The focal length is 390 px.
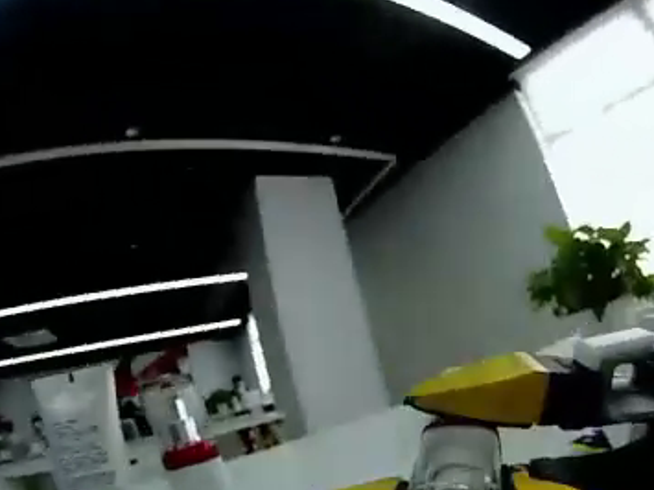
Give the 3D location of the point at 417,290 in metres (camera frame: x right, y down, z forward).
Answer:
(0.829, 0.415, 3.514)

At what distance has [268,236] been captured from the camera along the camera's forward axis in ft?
10.40

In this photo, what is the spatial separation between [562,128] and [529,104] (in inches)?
13.84

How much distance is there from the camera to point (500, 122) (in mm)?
2670

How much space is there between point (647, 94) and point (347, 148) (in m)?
2.37

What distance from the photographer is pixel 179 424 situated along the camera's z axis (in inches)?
8.32

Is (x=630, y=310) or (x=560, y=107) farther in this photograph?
(x=560, y=107)

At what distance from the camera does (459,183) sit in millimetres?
3055

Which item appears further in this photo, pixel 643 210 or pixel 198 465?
pixel 643 210

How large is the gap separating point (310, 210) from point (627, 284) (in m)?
2.88

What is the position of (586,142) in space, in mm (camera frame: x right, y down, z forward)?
(1610, -734, 2071)

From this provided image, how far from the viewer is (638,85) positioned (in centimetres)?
172.3

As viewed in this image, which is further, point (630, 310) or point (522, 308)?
point (522, 308)

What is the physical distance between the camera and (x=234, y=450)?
11.415ft

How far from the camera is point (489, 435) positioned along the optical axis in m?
0.11

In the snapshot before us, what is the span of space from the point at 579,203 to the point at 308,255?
2.11 m

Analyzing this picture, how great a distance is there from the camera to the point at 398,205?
375.4 centimetres
